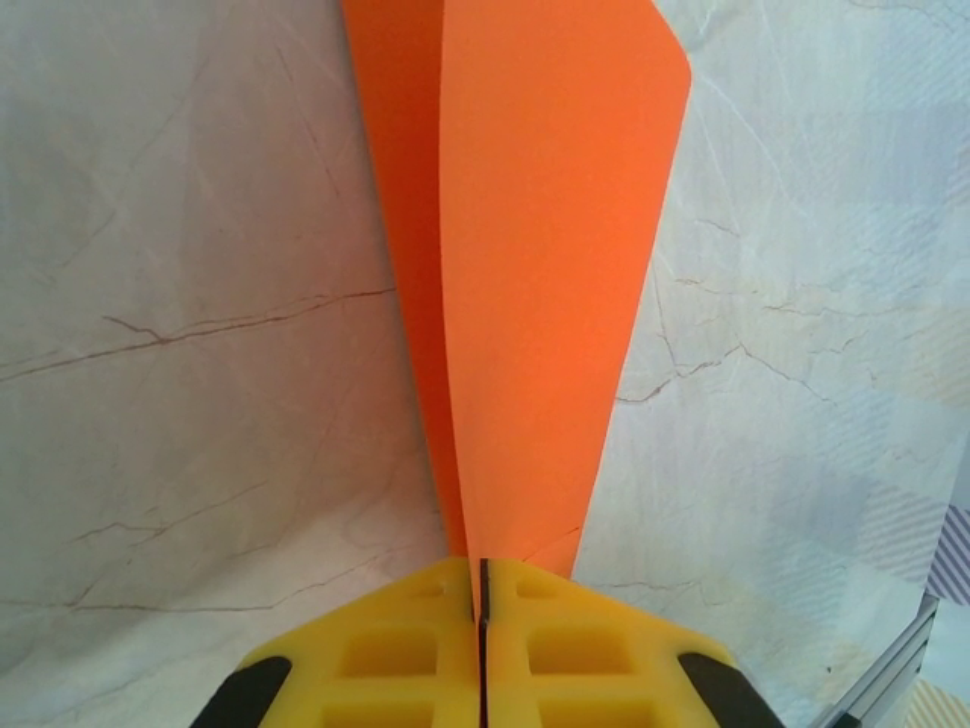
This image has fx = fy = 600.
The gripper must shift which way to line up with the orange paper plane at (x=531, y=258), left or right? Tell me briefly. Right, no doubt.
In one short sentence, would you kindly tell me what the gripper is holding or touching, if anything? The gripper is holding a folded orange sheet that looks like paper.
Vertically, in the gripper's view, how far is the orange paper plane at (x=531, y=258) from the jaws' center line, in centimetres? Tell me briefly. Around 3.8cm up, I think.
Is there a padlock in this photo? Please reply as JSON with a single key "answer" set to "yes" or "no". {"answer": "no"}
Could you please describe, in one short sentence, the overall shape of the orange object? It is a long shape that narrows towards the gripper.
